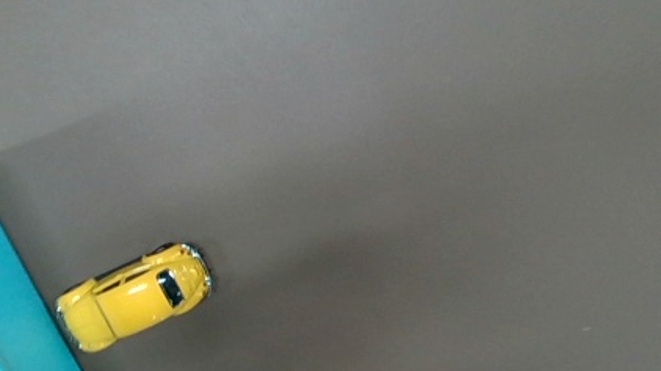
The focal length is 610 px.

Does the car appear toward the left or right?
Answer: left
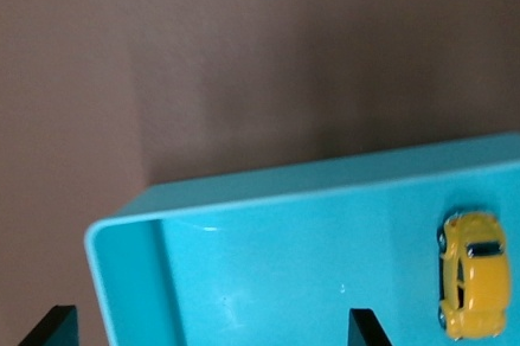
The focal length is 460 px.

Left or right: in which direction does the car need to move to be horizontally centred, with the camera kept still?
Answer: left
